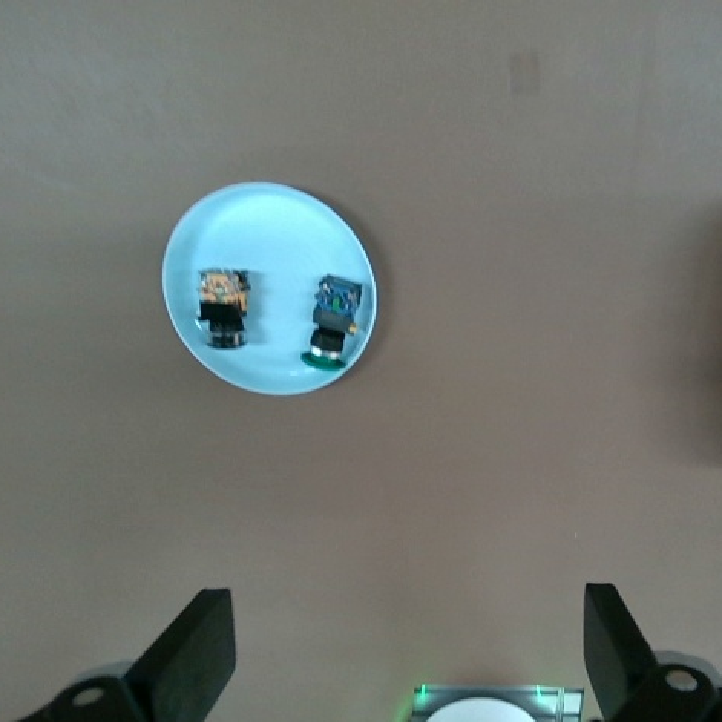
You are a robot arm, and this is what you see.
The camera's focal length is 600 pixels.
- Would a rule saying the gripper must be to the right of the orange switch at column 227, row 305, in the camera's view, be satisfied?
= yes
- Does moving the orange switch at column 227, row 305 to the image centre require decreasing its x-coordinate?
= no
